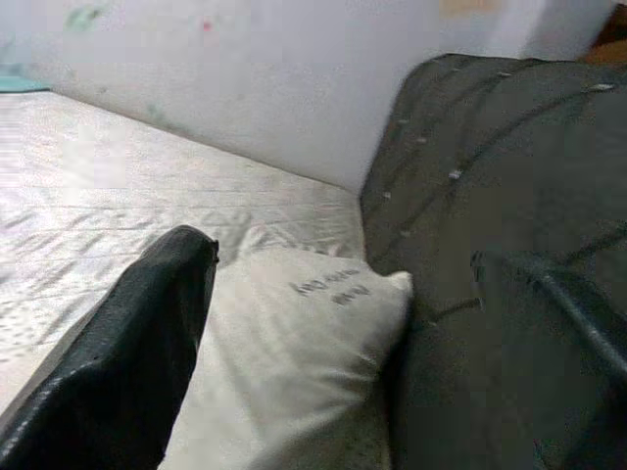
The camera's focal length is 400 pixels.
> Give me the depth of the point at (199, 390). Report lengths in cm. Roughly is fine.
36 cm
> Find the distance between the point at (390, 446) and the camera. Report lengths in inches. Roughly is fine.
22 in
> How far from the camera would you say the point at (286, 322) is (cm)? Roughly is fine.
47 cm
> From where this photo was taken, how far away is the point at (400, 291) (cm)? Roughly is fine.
63 cm
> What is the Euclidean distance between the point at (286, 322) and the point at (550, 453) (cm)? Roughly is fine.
41 cm
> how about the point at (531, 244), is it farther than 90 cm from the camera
no
